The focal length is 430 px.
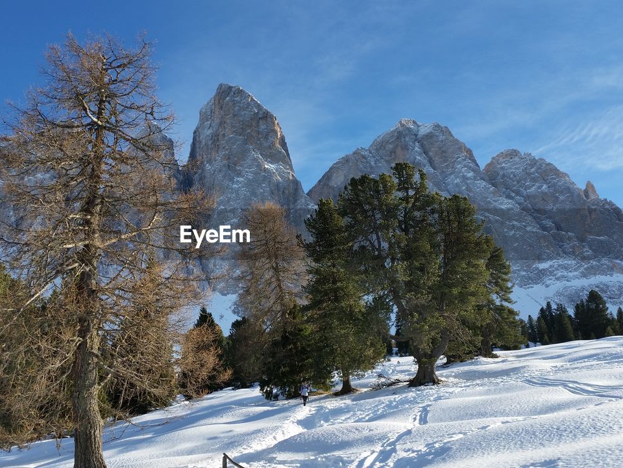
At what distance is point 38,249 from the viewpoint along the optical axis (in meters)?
7.23

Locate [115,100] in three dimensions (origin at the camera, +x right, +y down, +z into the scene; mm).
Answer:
(-4106, -2796, 8828)

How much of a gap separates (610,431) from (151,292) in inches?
321

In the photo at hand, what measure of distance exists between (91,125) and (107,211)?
1797mm

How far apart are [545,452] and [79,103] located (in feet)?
33.8

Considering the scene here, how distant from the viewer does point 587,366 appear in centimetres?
1970

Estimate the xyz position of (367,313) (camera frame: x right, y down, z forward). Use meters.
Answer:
(2.71, 3.87, 21.10)

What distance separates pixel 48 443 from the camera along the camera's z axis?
23365 millimetres

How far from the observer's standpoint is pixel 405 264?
67.4 feet

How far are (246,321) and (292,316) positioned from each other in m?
5.41

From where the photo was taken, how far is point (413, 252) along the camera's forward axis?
21255 mm

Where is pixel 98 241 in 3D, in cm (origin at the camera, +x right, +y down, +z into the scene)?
(-420, 15, 826)

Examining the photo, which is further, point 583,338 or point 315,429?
point 583,338

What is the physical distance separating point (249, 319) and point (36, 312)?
18.3 metres

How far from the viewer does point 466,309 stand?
21749 millimetres

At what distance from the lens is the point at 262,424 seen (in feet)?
52.4

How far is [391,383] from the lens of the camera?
23772 mm

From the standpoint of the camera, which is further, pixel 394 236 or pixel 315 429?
pixel 394 236

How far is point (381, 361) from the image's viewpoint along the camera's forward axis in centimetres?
2275

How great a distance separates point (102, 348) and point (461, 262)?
57.5ft

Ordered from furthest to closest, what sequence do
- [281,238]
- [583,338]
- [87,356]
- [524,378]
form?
[583,338]
[281,238]
[524,378]
[87,356]

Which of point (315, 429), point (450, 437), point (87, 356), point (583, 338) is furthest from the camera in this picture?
point (583, 338)

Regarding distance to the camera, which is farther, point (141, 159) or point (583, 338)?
point (583, 338)
